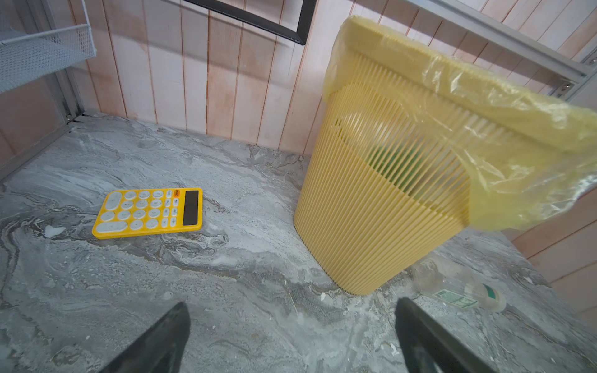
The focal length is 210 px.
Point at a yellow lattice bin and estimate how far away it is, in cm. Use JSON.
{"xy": [411, 152], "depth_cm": 19.0}
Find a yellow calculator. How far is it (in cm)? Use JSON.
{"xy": [137, 211], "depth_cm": 31.7}
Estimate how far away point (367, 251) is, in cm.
27.0
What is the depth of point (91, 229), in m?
0.294
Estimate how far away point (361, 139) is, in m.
0.226
